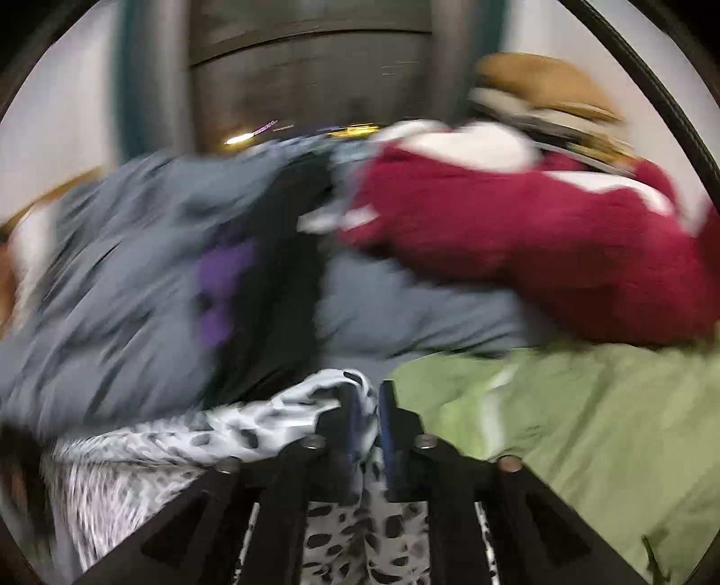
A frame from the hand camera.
The range from the camera to the spot at (245, 287) is 29.3 cm.
Depth-wise, the spot at (464, 374) exceeds the spot at (427, 462) by 25.2 cm.
Taking depth into account, the spot at (512, 146) and the spot at (245, 287) are 37.9 cm apart.
The spot at (381, 158) sits 32.6 cm from the camera.
